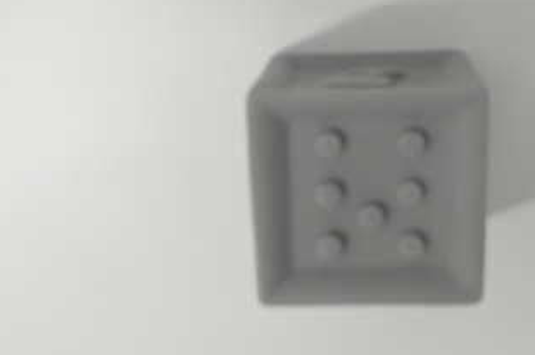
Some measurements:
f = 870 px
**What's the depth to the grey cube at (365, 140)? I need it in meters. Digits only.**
0.204

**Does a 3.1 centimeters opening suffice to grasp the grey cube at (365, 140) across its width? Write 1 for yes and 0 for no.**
0

